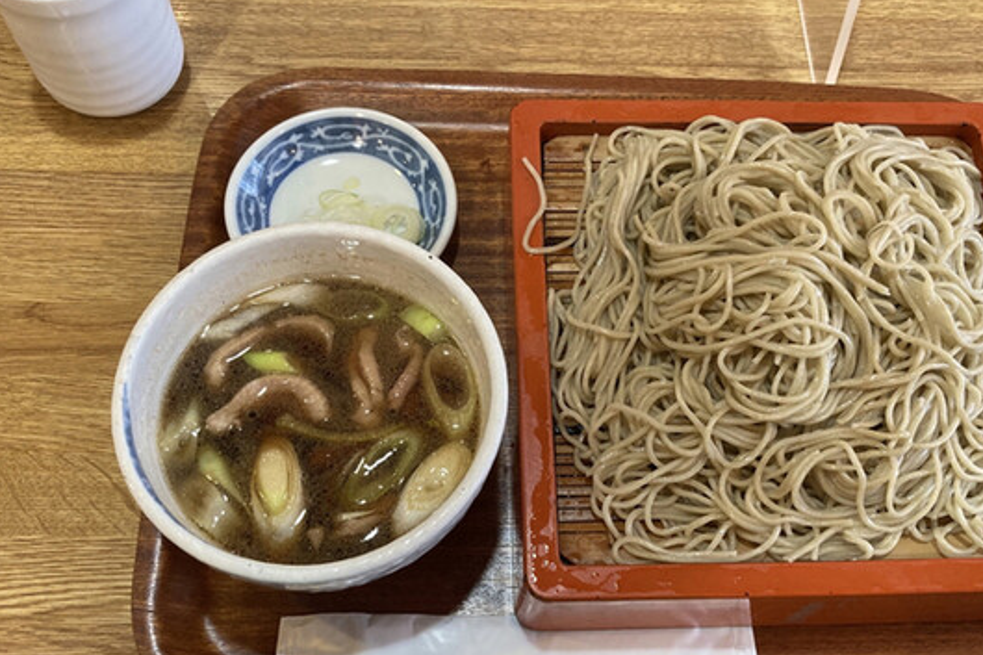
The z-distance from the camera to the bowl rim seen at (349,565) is 36.1 cm.
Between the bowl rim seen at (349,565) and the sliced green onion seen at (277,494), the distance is 4.1 cm.
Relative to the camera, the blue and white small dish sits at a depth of 51.6 cm.
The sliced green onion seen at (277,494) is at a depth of 38.7 cm.
